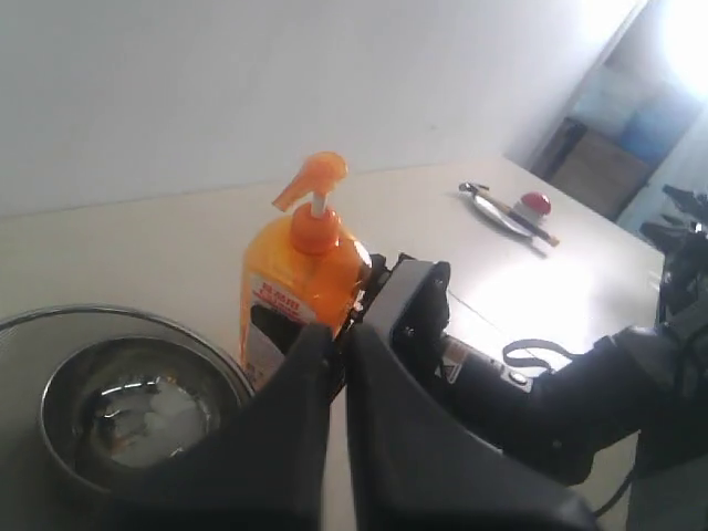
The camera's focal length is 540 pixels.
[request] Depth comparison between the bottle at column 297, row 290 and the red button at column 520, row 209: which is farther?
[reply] I'd go with the red button.
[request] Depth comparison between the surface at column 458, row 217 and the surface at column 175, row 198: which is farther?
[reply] I'd go with the surface at column 458, row 217.
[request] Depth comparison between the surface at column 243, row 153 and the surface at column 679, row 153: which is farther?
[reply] I'd go with the surface at column 679, row 153.
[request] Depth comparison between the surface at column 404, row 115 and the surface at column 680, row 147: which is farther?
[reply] I'd go with the surface at column 680, row 147.
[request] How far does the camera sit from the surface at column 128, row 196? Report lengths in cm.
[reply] Approximately 70.0 cm.
